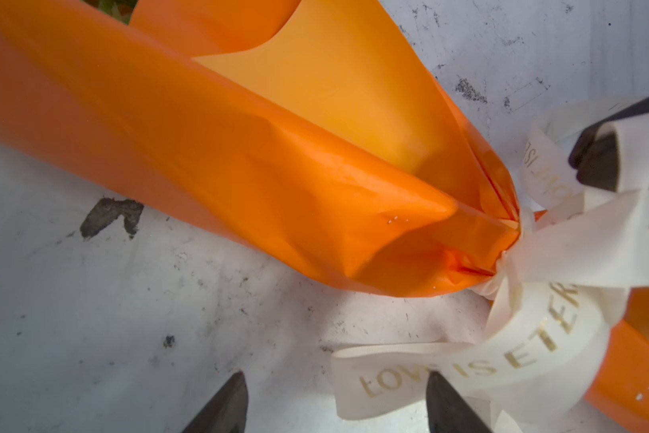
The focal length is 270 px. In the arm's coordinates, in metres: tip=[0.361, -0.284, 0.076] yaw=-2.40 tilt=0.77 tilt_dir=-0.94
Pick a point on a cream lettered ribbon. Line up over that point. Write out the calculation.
Cream lettered ribbon: at (608, 242)
Spot straight below the gripper: (326, 367)
Gap right in the image ≈ 0.070 m
Gap up in the image ≈ 0.041 m
Image right, in the arm's axes = (cos(yaw), sin(yaw)) = (cos(-2.40), sin(-2.40)) = (-0.737, -0.675)
Image up, in the arm's axes = (-sin(yaw), cos(yaw)) = (0.675, -0.737)
Move = gap right × image right + gap up × image up = 0.070 × (-0.737, -0.675) + 0.041 × (0.675, -0.737) = (-0.024, -0.077) m
New position = tip + move = (0.361, -0.284) + (-0.024, -0.077) = (0.337, -0.361) m
Length of the move = √((-0.024)² + (-0.077)²) = 0.081 m
Lined up to begin with (within 0.02 m)? 0.081 ≥ 0.02, so no
